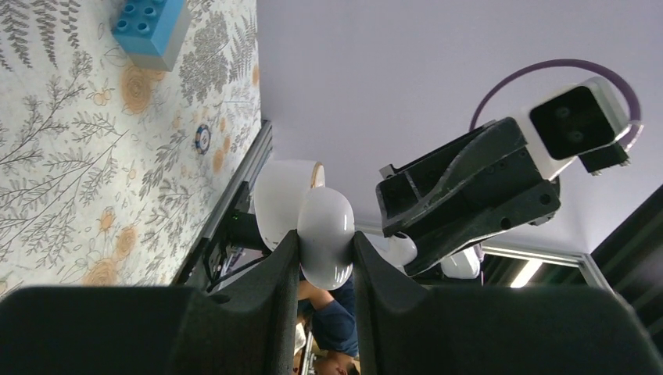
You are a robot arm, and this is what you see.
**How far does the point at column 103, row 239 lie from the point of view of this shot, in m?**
approximately 0.283 m

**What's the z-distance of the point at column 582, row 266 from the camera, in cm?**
approximately 95.4 cm

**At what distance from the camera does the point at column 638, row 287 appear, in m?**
approximately 2.074 m

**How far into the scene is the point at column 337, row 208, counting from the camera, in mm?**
approximately 128 mm

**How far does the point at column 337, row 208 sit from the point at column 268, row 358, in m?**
approximately 0.069 m

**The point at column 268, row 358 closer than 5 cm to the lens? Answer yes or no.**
no

